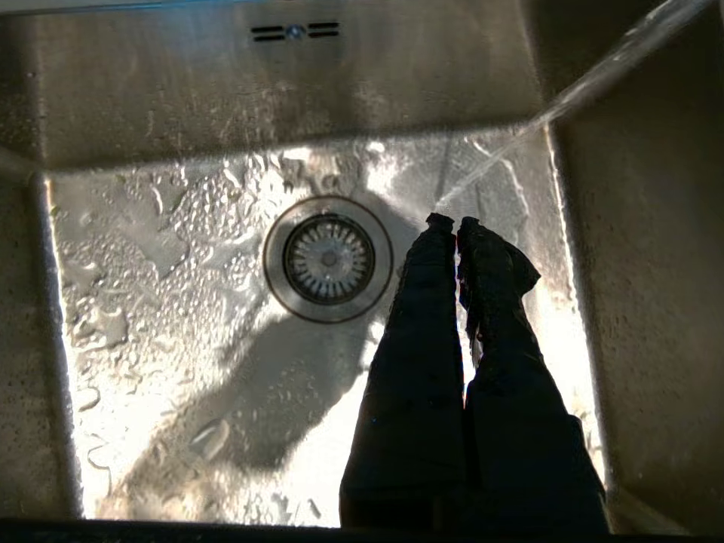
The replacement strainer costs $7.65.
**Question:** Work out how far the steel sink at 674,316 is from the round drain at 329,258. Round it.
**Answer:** About 0.28 m.

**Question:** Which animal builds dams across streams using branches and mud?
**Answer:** Beavers build dams across streams using branches and mud.

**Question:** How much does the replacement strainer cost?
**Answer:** $7.65

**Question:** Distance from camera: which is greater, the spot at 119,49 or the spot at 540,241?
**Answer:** The spot at 540,241.

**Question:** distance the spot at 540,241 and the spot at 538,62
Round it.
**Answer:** About 0.17 m.

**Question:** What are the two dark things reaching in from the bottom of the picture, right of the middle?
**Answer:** They are the two fingers of the gripper.

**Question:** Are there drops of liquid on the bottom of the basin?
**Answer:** Yes, there are drops and small puddles on it.

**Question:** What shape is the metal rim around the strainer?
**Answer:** A circle

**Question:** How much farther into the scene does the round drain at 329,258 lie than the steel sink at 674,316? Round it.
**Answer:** About 0.12 m.

